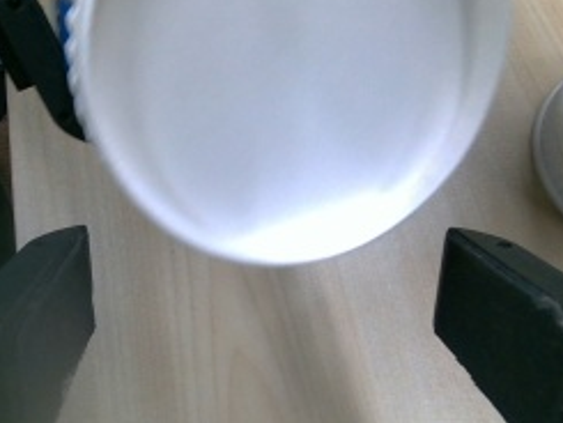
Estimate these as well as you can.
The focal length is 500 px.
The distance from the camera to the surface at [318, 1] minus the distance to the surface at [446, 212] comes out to -10.8 centimetres.
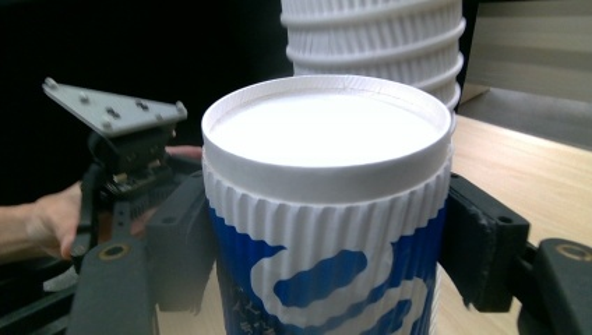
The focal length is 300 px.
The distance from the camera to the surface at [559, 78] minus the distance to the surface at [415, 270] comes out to 123.6 centimetres.
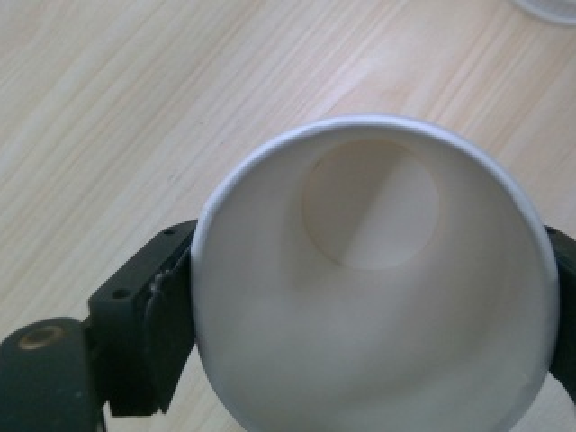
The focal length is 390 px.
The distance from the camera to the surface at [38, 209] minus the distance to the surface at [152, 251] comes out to 11.5 centimetres.
